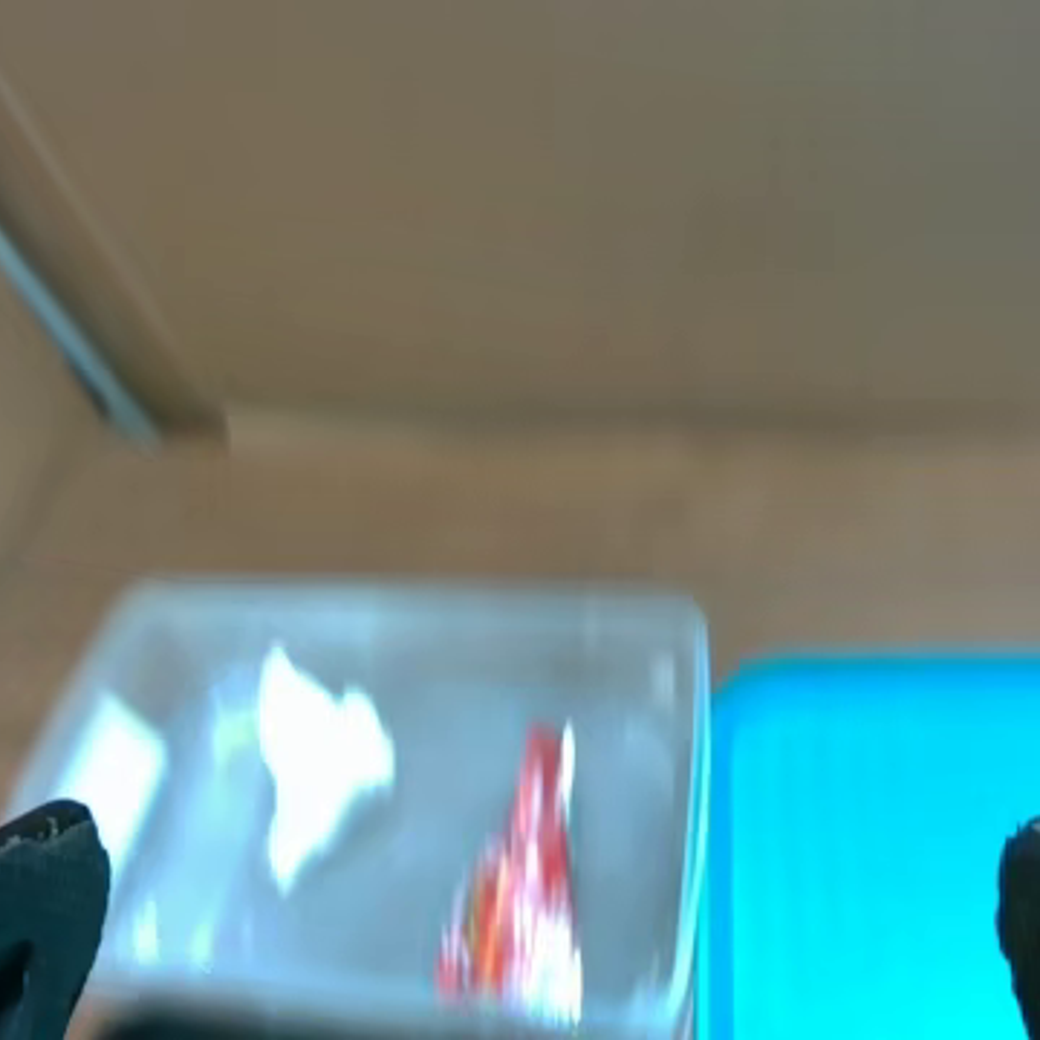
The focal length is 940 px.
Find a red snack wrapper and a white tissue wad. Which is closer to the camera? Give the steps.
Red snack wrapper: at (507, 949), depth ≈ 43.1 cm
White tissue wad: at (327, 746), depth ≈ 48.9 cm
Comparison: 43.1 < 48.9
Answer: red snack wrapper
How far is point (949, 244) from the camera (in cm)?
51.5
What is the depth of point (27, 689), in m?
0.622
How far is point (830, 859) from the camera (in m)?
0.453
